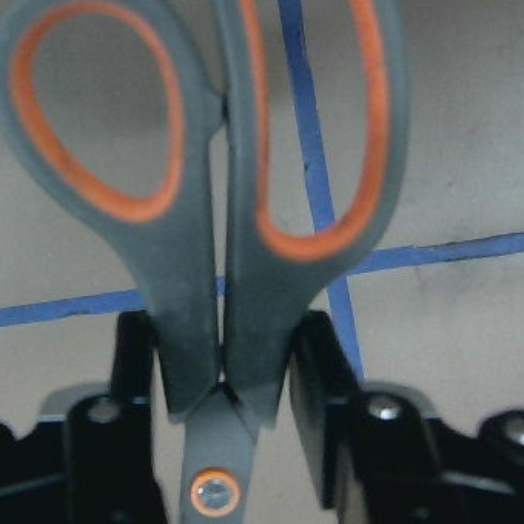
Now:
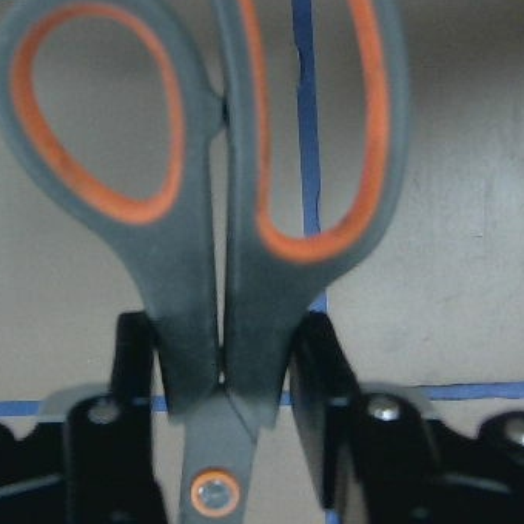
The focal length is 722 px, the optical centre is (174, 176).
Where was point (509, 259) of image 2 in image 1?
out of view
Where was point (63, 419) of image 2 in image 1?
on the gripper
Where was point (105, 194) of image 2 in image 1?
moved
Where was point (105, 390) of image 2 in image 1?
on the gripper
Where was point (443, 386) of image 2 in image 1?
[473, 245]
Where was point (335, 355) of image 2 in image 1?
on the gripper
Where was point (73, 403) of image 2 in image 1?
on the gripper
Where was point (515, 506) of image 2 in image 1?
on the gripper
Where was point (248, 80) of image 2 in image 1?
moved
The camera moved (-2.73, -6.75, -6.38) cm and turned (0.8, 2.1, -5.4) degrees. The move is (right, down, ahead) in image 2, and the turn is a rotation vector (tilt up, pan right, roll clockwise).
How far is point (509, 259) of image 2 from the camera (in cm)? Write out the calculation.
In image 1: out of view, so can't triangulate
Depth by eye ~ 38.0 cm
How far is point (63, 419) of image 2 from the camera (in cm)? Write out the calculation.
In image 1: it moves with the camera, so can't triangulate
Depth by eye ~ 11.0 cm
